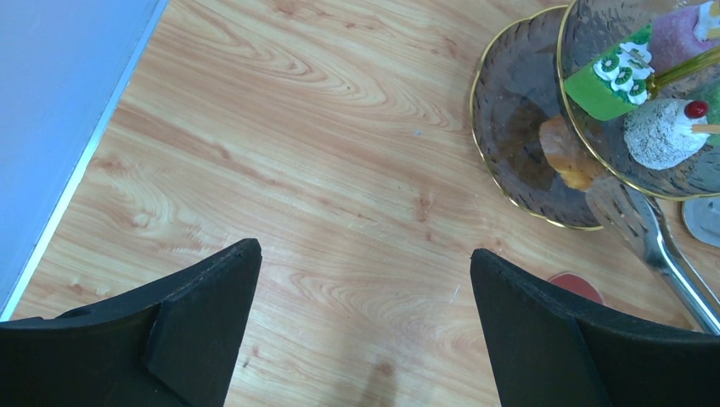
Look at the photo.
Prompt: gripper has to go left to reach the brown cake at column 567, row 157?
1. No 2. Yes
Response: 1

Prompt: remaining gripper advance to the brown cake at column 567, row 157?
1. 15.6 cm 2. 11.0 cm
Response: 1

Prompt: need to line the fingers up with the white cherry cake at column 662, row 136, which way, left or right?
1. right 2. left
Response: 1

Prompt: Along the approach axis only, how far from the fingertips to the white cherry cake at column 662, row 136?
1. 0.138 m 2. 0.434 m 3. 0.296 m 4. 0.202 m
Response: 1

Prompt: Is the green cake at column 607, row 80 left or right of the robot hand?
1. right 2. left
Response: 1

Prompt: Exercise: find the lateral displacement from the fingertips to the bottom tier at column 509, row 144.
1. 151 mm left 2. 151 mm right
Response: 2

